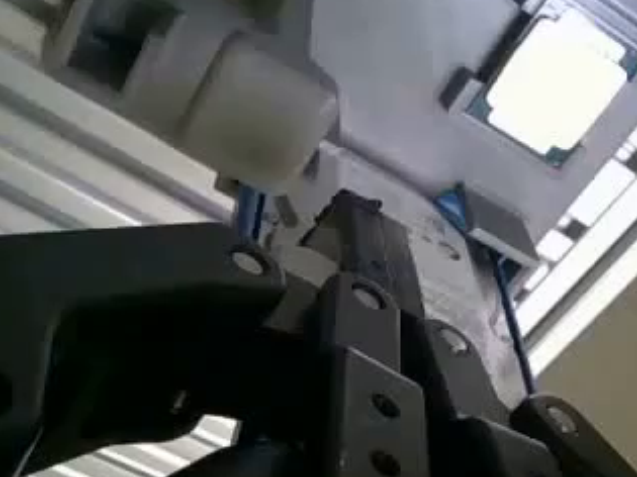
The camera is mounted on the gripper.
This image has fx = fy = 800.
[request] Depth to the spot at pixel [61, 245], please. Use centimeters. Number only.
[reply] 9.6
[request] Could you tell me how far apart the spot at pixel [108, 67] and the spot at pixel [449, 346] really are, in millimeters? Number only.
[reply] 204
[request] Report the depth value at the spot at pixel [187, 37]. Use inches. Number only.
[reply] 11.5
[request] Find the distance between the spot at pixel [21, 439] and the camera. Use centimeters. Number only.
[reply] 7.0
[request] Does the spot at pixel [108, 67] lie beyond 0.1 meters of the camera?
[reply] yes
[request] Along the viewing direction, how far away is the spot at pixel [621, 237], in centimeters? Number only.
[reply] 36.1
